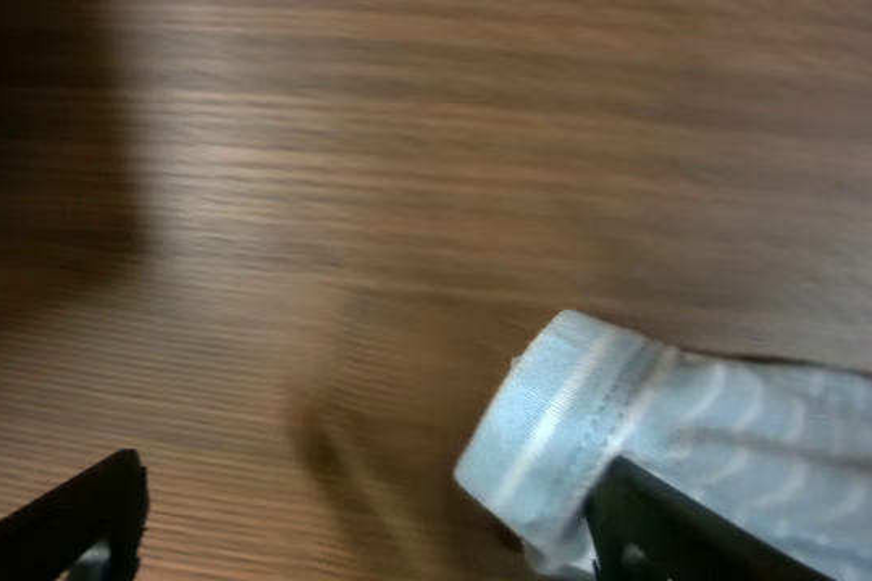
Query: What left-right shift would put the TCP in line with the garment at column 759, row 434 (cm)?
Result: About 9.8 centimeters right.
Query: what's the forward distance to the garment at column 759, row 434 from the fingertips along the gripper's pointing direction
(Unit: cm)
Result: Around 3.0 centimeters forward.
